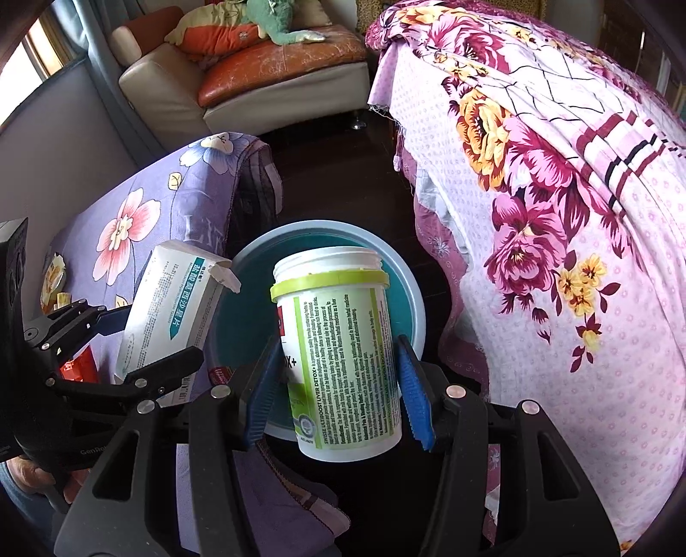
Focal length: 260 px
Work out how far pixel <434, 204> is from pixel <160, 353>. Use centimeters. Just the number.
45.0
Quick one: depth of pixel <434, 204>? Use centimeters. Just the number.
43.6
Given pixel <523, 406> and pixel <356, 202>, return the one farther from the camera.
pixel <356, 202>
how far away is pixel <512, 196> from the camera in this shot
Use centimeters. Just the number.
21.4
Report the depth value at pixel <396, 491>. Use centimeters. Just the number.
43.6
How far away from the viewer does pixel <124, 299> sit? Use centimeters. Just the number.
23.8
